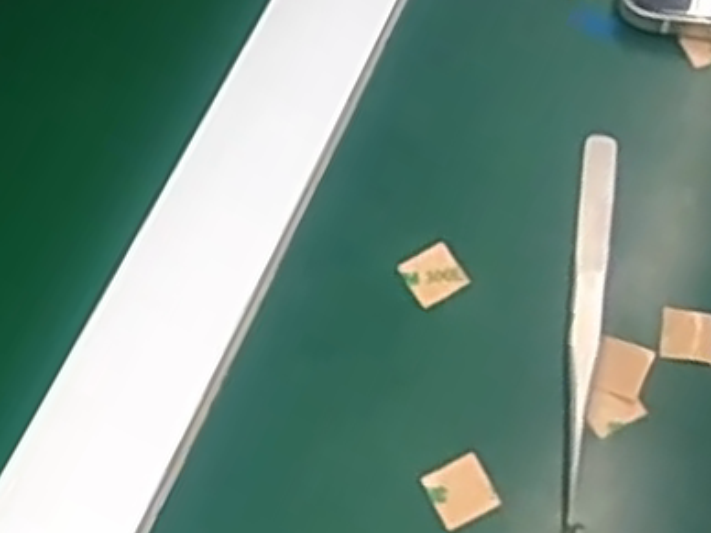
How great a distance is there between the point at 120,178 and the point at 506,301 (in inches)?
30.01

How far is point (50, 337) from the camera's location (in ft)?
3.752

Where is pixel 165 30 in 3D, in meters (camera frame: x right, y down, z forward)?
(-0.171, -0.216, 1.083)

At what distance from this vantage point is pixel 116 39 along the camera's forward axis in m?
1.081

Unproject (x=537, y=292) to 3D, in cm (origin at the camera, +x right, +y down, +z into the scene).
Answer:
(6.6, 0.9, 42.4)

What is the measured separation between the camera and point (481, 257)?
425 mm

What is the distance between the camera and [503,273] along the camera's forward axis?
0.425 meters

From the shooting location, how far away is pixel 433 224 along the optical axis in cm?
42.7

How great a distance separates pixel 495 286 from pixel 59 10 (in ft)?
2.460

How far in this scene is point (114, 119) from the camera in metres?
1.111

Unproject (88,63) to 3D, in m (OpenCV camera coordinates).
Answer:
(-0.241, -0.185, 1.089)

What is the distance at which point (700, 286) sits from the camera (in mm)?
325

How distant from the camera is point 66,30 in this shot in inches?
42.28

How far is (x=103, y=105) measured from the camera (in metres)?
1.104
